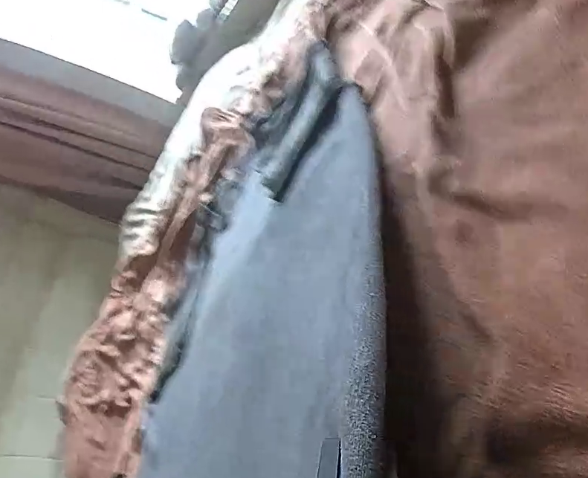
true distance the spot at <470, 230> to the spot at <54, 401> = 1498 millimetres
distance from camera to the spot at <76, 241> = 1917 millimetres
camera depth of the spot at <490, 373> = 148 millimetres
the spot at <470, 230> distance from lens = 194 millimetres
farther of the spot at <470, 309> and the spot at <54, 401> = the spot at <54, 401>
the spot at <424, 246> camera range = 210 millimetres
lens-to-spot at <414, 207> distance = 229 millimetres
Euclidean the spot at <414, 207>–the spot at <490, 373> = 102 millimetres
